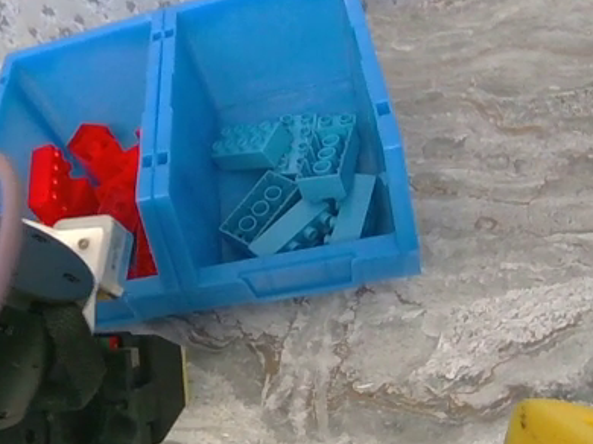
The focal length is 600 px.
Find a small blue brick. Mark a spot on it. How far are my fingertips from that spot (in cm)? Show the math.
Where the fingertips would meet: at (215, 433), depth: about 9.3 cm
Small blue brick: at (245, 146), depth: about 47.1 cm
Ahead = object depth - fingertip depth = 47.1 - 9.3 = 37.8 cm
Right of the fingertips: about 2.8 cm
Down from the fingertips: about -8.5 cm
Straight-line distance = sqrt(ahead^2 + right^2 + down^2) = sqrt(37.8^2 + 2.8^2 + (-8.5)^2) = 38.8 cm
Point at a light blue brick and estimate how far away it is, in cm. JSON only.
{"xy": [272, 193], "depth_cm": 45.8}
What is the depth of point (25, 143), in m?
0.512
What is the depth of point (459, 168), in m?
0.448
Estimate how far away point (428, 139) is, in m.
0.473
